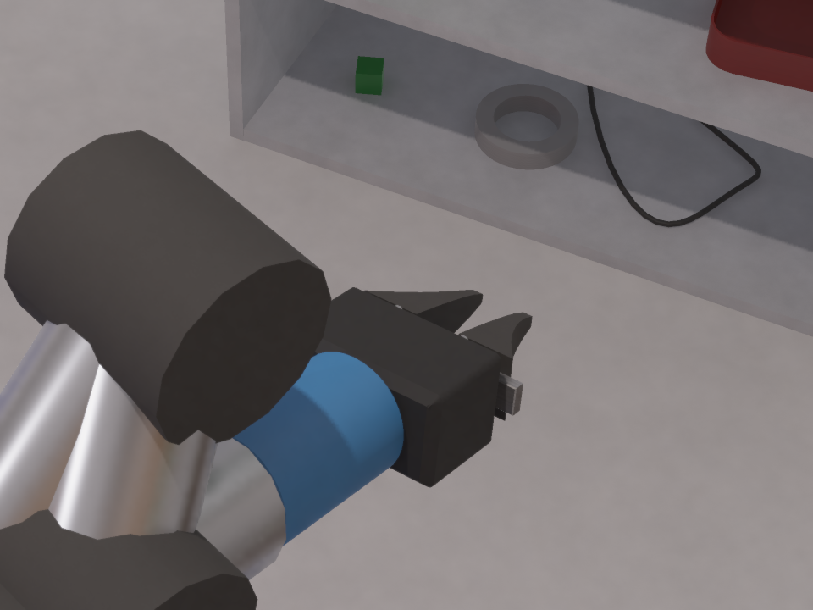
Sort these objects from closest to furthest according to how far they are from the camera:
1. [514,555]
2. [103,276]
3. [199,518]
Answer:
[103,276] → [199,518] → [514,555]

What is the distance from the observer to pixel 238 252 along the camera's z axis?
68.5cm

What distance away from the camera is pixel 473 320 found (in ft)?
7.107

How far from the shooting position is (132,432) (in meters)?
0.700

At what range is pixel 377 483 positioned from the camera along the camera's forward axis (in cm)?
201.9

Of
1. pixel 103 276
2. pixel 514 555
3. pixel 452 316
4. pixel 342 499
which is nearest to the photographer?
pixel 103 276

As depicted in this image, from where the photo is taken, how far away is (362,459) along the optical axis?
804 millimetres

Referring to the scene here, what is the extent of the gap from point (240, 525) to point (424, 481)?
0.109m

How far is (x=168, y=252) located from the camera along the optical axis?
2.246 feet

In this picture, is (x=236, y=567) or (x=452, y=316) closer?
(x=236, y=567)

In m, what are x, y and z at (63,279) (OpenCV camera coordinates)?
(-0.116, -0.009, 0.700)

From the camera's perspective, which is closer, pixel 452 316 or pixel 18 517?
pixel 18 517

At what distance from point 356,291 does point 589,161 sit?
4.788ft

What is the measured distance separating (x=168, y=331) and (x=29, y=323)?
4.925 feet

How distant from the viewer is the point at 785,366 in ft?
7.016

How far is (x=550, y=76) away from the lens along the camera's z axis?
7.882 feet

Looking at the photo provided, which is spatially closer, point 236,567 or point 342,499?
point 236,567

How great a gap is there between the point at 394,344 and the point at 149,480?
0.168m

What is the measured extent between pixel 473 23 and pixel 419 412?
131.6 centimetres

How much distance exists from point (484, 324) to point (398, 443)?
3.26 inches

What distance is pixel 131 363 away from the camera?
0.686m

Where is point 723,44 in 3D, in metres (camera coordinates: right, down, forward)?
(0.311, -0.256, 2.036)

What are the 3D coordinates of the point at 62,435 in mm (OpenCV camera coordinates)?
(-117, 44, 705)
